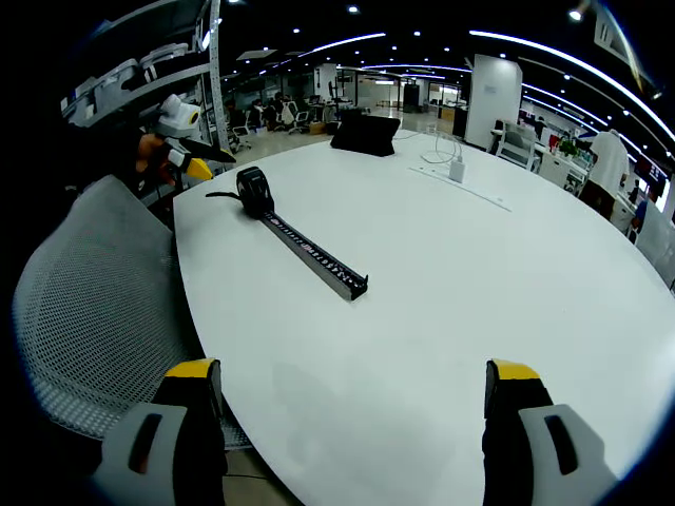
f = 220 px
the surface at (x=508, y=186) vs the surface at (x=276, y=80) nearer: The surface at (x=508, y=186)
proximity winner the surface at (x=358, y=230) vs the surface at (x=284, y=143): The surface at (x=358, y=230)
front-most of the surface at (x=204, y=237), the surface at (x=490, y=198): The surface at (x=204, y=237)
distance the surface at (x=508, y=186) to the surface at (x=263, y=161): 0.79 m
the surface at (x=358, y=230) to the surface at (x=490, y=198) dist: 0.36 m
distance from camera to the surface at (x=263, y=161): 0.66 m
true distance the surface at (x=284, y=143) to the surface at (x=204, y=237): 4.21 m
